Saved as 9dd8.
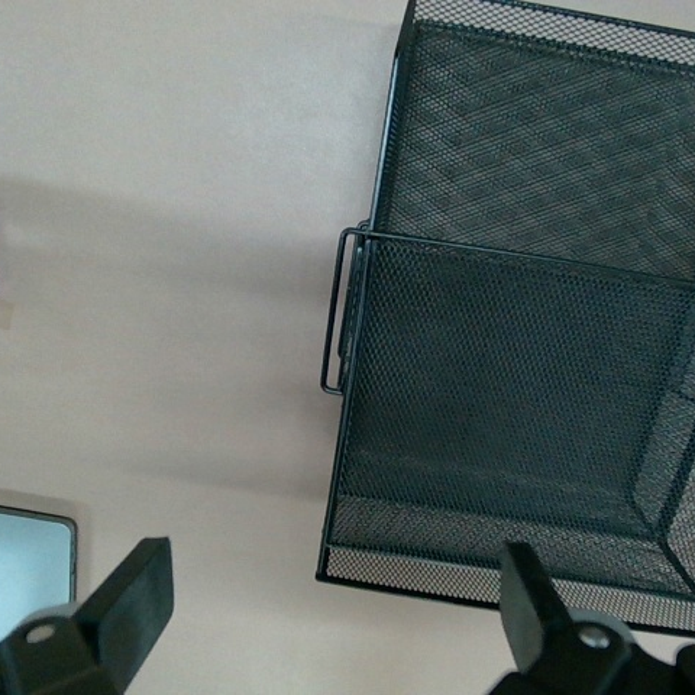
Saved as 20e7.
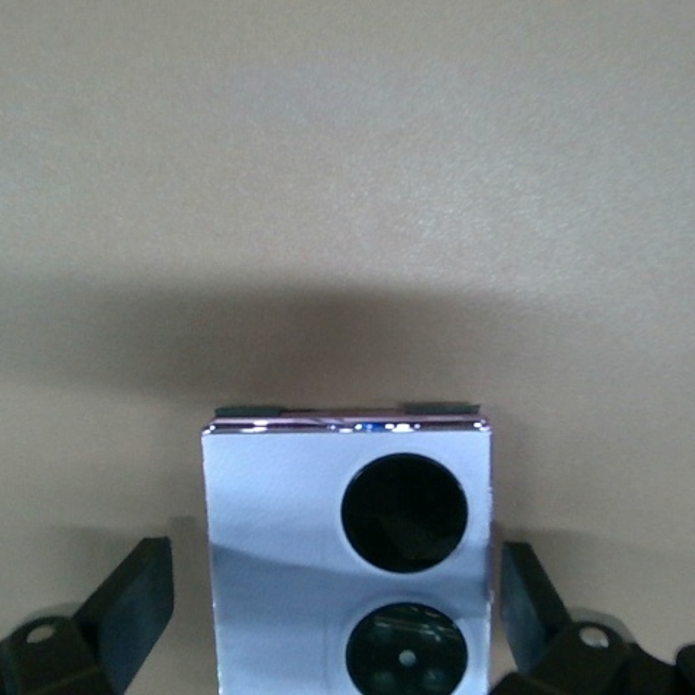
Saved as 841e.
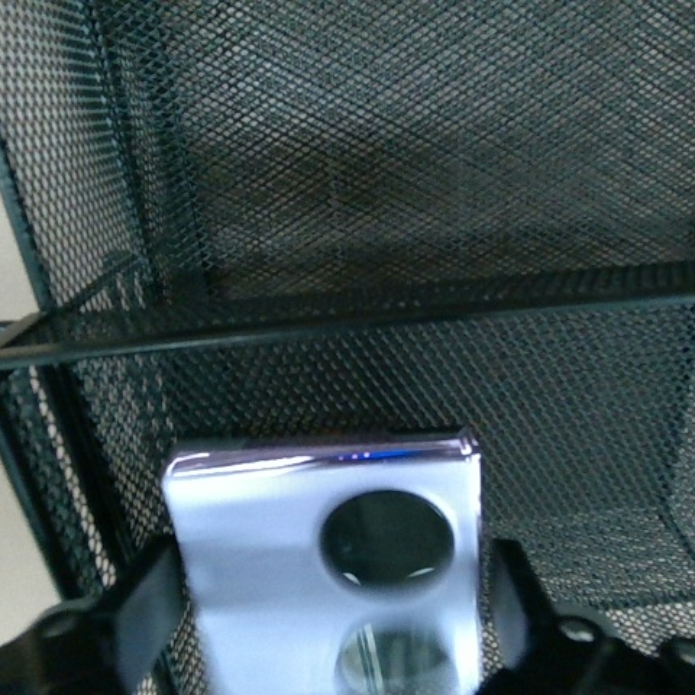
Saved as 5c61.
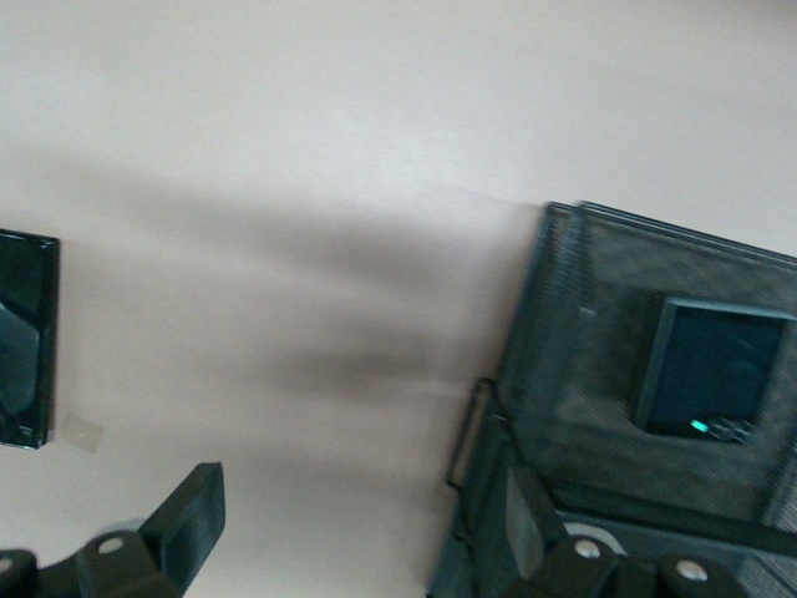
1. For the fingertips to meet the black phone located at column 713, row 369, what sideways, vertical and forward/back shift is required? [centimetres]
19.0 right, then 0.8 up, then 11.0 forward
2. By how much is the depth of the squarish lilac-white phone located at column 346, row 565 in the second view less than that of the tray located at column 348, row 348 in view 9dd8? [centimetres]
16.2
